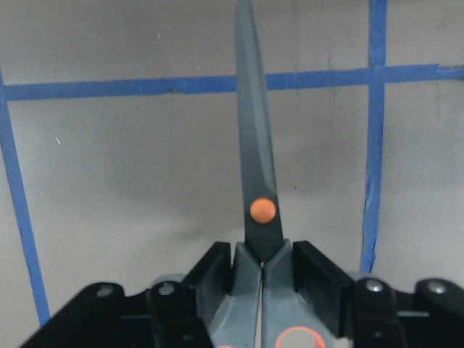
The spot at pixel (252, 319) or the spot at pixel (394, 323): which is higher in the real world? The spot at pixel (394, 323)
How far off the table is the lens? 22.2 centimetres
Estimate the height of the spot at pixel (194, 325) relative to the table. 14.8 centimetres
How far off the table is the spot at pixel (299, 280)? 10.0 centimetres
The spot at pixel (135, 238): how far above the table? 0.0 centimetres
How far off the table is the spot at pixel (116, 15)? 0.0 centimetres
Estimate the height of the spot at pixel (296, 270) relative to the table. 9.6 centimetres
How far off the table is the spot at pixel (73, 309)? 13.9 centimetres
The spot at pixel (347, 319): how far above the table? 12.8 centimetres
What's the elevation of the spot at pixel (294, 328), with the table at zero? 10.7 centimetres
